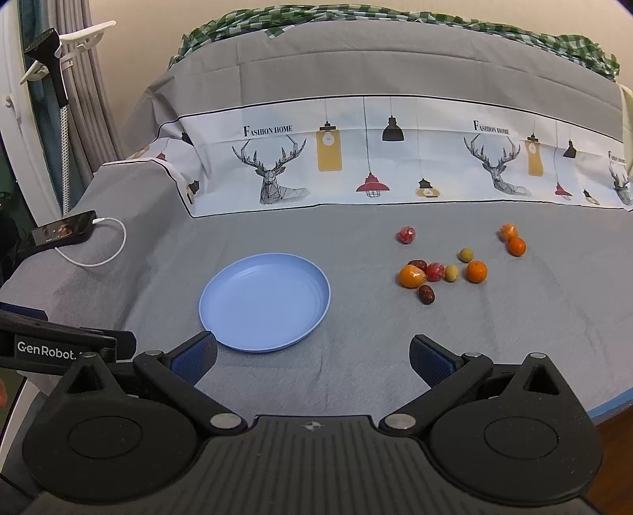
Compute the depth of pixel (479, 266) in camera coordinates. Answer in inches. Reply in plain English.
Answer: Roughly 17.3 inches.
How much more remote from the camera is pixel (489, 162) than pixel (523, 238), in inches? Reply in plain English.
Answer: 6.5 inches, approximately.
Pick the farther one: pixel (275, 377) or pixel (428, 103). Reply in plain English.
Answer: It would be pixel (428, 103).
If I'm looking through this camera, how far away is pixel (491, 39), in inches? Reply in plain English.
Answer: Depth: 21.0 inches.
